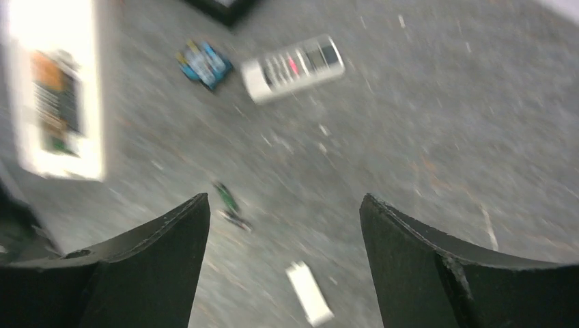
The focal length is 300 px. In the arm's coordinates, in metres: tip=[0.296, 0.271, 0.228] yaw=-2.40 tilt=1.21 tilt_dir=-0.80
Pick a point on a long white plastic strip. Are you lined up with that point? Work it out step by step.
Long white plastic strip: pixel (318, 312)
Going straight down, the gripper lands at: (302, 235)
Error right in the image ≈ 0.017 m
Error up in the image ≈ -0.085 m
Image right, in the arm's axes = (cos(yaw), sin(yaw)) = (cos(-2.40), sin(-2.40)) = (-0.737, -0.675)
Image up, in the arm's axes = (-sin(yaw), cos(yaw)) = (0.675, -0.737)
Move = error right · image right + error up · image up = 0.017 · (-0.737, -0.675) + (-0.085) · (0.675, -0.737) = (-0.070, 0.051) m
New position = tip + move = (0.296, 0.271) + (-0.070, 0.051) = (0.226, 0.322) m
Length of the move = √((-0.070)² + 0.051²) = 0.087 m
Lined up (within 0.02 m)? 0.087 ≥ 0.02, so no
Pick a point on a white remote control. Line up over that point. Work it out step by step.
White remote control: pixel (306, 64)
Going straight down, the gripper lands at: (302, 235)
Error right in the image ≈ 0.011 m
Error up in the image ≈ 0.223 m
Image right, in the arm's axes = (cos(yaw), sin(yaw)) = (cos(-2.40), sin(-2.40)) = (-0.737, -0.675)
Image up, in the arm's axes = (-sin(yaw), cos(yaw)) = (0.675, -0.737)
Move = error right · image right + error up · image up = 0.011 · (-0.737, -0.675) + 0.223 · (0.675, -0.737) = (0.142, -0.172) m
New position = tip + move = (0.296, 0.271) + (0.142, -0.172) = (0.438, 0.099) m
Length of the move = √(0.142² + (-0.172)²) = 0.223 m
Lined up already (within 0.02 m)? 0.223 ≥ 0.02, so no
